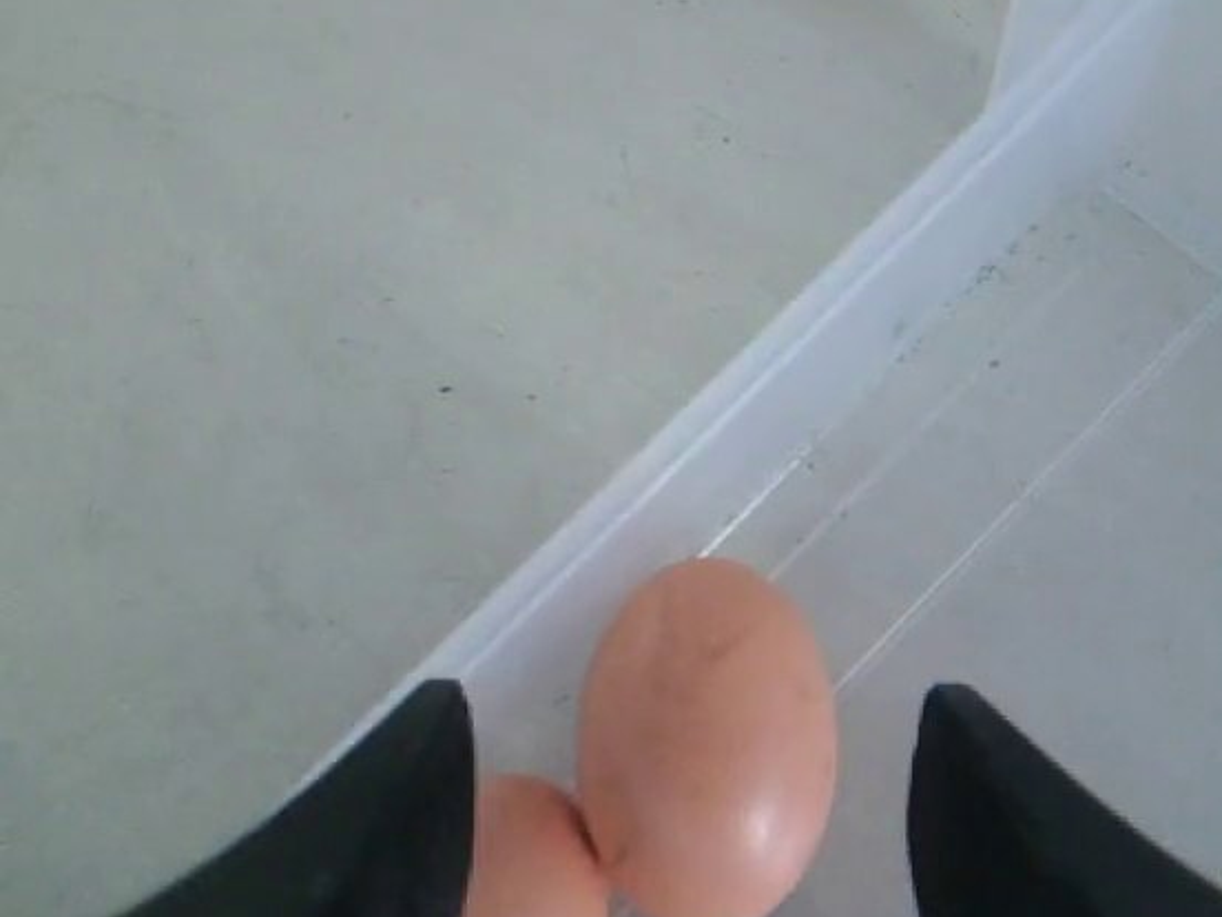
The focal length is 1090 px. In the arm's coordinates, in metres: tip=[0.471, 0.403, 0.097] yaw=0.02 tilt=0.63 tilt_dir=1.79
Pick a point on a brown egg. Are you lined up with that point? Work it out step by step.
Brown egg: at (705, 707)
Going straight down, the gripper lands at: (736, 758)
Error right in the picture ~ -0.004 m
Error up in the picture ~ 0.007 m
Picture right, in the arm's axes = (cos(yaw), sin(yaw)) = (cos(0.02), sin(0.02)) = (1.000, 0.020)
Picture up, in the arm's axes = (-sin(yaw), cos(yaw)) = (-0.020, 1.000)
Move = error right * picture right + error up * picture up = -0.004 * (1.000, 0.020) + 0.007 * (-0.020, 1.000) = (-0.004, 0.007) m
Target = tip + move = (0.471, 0.403) + (-0.004, 0.007) = (0.467, 0.410) m
Distance to move = sqrt((-0.004)**2 + 0.007**2) = 0.008 m
Lined up (within 0.02 m)? 0.008 < 0.02, so yes
